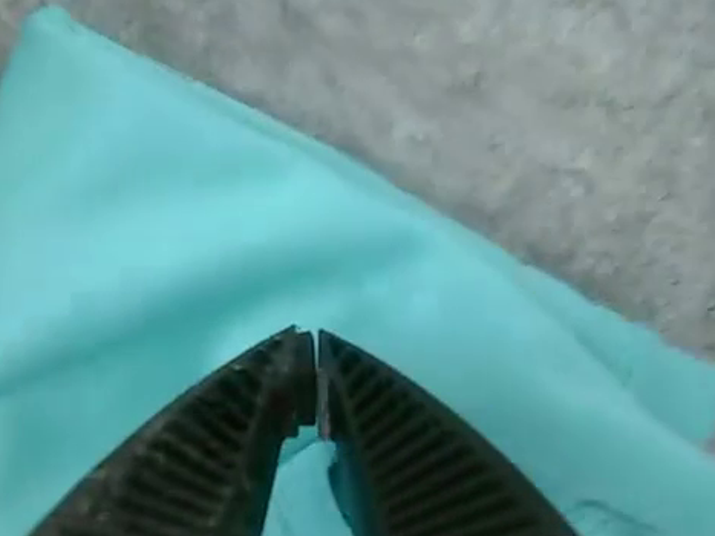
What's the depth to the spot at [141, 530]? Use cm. 8.5cm
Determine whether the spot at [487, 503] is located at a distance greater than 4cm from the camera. yes
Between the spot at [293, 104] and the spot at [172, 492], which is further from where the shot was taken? the spot at [293, 104]
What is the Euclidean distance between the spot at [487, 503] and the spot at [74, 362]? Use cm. 9.3cm
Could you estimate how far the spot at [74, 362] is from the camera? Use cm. 14.5cm
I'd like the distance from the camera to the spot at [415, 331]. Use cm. 14.9cm
